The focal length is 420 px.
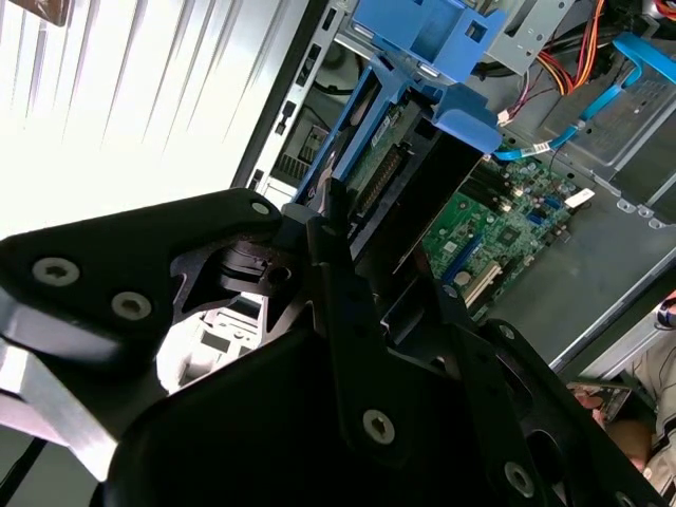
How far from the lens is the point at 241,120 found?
1.468 ft

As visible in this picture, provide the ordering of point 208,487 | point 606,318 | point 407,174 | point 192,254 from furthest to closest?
1. point 606,318
2. point 407,174
3. point 192,254
4. point 208,487

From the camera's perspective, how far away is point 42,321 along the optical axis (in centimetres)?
6.2

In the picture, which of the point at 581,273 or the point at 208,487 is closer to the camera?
the point at 208,487

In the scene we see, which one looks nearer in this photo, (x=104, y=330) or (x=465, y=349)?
(x=104, y=330)

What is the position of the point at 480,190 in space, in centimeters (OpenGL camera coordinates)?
(15.8, 6.7, -46.0)

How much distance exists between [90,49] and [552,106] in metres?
0.472

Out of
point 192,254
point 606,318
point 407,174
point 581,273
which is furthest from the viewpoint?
point 581,273

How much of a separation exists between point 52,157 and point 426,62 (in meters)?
0.430

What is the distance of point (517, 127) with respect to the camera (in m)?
0.441

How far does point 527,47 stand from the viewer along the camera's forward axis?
10.34 inches

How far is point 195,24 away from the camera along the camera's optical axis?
401 millimetres

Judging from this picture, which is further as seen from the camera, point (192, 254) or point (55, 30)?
point (55, 30)

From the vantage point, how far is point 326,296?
0.089 m

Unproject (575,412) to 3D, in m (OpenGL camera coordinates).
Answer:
(0.058, -0.039, -0.101)

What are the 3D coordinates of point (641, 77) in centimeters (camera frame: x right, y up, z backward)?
(24.5, 14.0, -33.2)

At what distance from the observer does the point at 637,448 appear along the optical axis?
800mm

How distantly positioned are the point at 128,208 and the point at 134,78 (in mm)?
152

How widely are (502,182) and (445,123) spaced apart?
37.2 cm

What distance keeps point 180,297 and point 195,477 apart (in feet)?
0.152

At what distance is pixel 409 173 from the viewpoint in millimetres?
130

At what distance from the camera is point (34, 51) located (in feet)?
1.351

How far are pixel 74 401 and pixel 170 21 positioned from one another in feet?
1.426
